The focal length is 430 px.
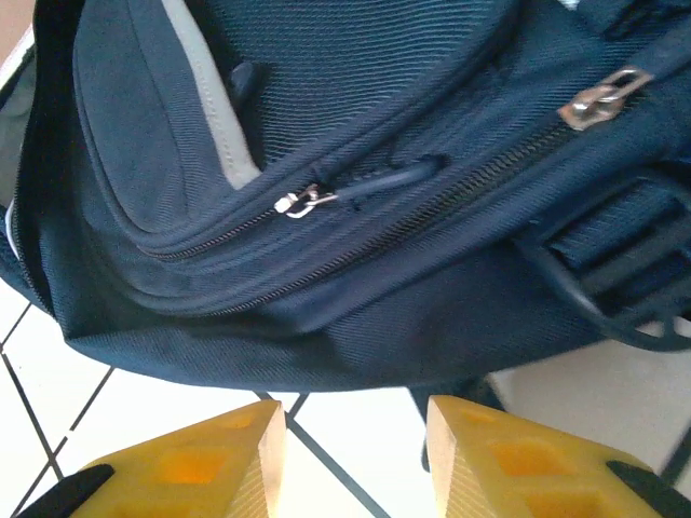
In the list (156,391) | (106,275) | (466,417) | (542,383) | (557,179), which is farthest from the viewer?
(156,391)

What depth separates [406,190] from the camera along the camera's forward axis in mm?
111

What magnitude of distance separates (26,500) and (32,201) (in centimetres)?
15.1

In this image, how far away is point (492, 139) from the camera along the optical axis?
0.346 feet

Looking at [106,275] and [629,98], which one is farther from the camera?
[106,275]

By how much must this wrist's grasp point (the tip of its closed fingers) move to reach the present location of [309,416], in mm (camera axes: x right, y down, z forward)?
(-15, 21, 63)

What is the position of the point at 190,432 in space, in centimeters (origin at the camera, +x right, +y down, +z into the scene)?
(-2.7, 3.0, 7.5)

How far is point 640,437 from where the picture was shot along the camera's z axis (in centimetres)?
11.0

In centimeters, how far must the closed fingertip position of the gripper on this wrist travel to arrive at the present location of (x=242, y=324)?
5.6

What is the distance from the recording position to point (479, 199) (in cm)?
10.6

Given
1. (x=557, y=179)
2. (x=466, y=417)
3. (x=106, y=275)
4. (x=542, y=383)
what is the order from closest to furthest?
1. (x=466, y=417)
2. (x=557, y=179)
3. (x=542, y=383)
4. (x=106, y=275)

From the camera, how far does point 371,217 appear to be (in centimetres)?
11.4

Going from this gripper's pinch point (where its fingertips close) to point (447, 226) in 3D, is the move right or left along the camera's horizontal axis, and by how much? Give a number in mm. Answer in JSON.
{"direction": "right", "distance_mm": 24}

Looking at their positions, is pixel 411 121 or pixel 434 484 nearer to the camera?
pixel 434 484

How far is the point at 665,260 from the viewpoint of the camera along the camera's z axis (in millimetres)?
88

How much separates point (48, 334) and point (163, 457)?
0.230 meters

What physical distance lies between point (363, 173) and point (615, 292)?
0.221 feet

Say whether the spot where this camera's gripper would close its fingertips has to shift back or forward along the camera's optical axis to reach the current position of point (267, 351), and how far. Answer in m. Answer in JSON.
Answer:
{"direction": "forward", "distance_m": 0.033}

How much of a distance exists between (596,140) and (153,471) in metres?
0.110

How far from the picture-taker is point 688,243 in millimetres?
85

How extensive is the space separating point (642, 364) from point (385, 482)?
8.3cm

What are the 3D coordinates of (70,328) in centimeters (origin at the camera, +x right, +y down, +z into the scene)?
(-9.3, 2.2, 14.3)

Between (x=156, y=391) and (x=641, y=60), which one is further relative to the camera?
(x=156, y=391)

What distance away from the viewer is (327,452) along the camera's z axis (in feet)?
0.487

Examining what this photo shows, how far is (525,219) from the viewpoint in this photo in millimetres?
103

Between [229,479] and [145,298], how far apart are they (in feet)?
0.337

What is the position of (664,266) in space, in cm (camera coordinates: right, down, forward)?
(6.7, 0.0, 8.8)
